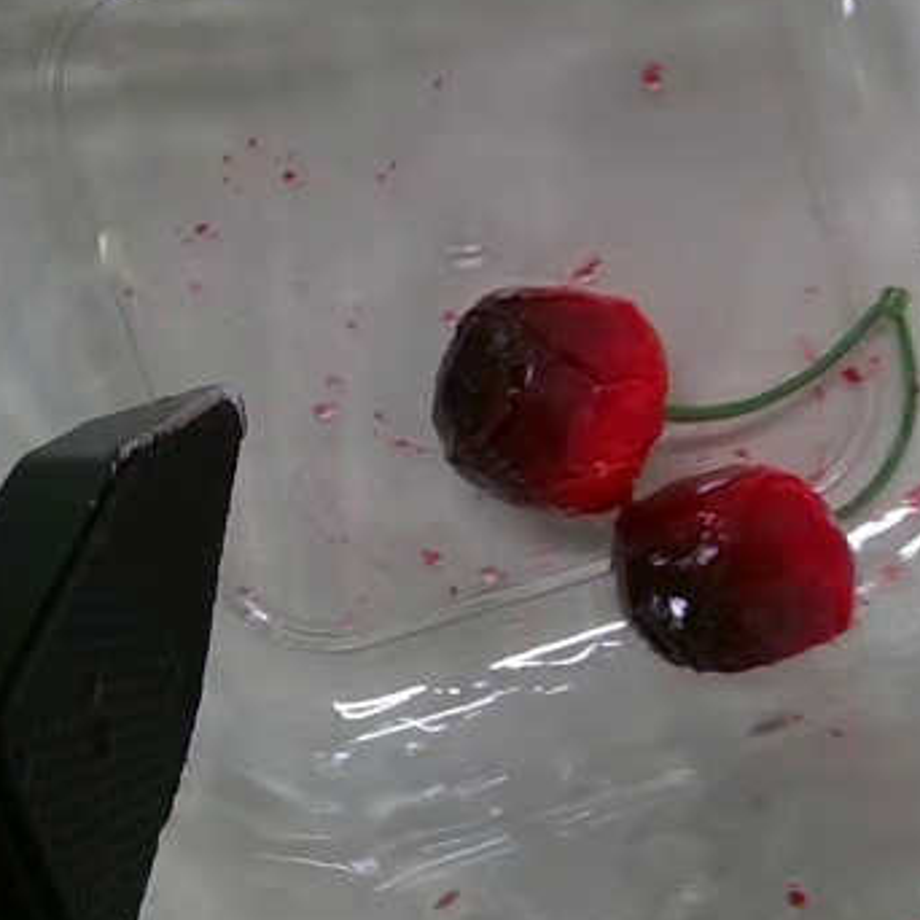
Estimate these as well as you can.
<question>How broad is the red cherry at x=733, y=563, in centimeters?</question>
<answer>2.9 centimeters</answer>
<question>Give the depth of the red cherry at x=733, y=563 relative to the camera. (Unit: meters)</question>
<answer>0.129 meters</answer>
